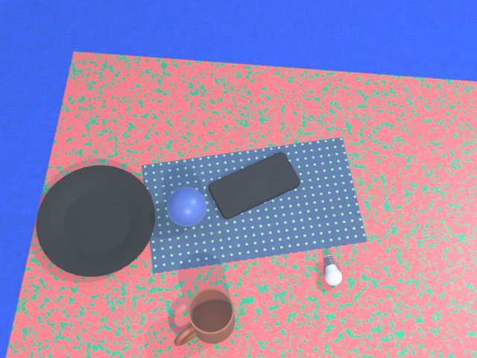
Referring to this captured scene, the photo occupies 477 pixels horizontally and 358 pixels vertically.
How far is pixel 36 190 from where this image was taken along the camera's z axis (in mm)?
2006

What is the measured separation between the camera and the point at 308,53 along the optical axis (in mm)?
2187

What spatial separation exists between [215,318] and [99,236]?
24.4 centimetres

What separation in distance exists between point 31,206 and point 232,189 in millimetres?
966

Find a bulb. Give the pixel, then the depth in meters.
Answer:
(332, 271), 1.137 meters

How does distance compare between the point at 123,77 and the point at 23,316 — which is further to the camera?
the point at 123,77

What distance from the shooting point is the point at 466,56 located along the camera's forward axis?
217.9 cm

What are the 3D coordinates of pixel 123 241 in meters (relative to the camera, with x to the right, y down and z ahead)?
(-0.195, 0.106, 1.183)

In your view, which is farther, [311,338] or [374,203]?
[374,203]

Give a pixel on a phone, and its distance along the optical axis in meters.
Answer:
(253,185), 1.219 meters

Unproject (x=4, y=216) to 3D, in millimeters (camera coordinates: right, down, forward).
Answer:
(-664, 107, 1974)

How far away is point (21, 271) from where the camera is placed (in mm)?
1909

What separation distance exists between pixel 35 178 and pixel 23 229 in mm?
156

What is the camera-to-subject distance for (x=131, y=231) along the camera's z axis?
118.8 cm

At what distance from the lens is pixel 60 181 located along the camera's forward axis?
3.991 feet

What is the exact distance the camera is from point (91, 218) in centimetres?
120.1

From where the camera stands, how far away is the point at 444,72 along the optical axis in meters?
2.155

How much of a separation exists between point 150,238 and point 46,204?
7.56 inches

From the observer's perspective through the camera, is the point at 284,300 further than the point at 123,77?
No
